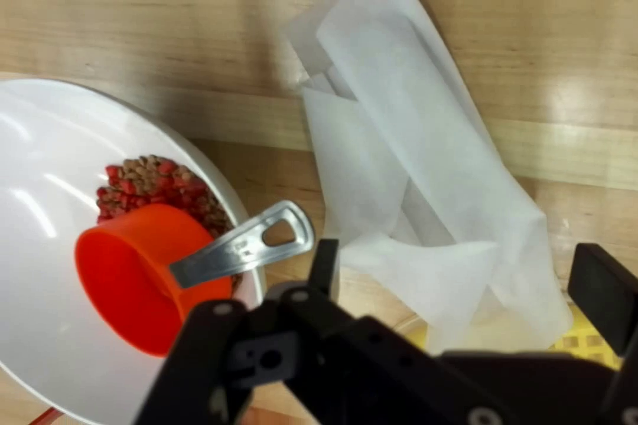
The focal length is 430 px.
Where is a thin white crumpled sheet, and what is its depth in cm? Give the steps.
Location: (436, 148)
Opposite edges: (326, 202), (499, 158)
Apparent span = √((499 - 326)² + (202 - 158)²) = 179 px
True span ≈ 9.2 cm
Depth = focal length · true span / apparent span = 430 · 9.2 / 179 = 22.1 cm
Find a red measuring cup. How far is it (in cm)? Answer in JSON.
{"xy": [136, 277], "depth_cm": 24.1}
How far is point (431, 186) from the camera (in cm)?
21.1
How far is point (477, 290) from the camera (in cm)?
21.9
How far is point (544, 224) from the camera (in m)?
0.208
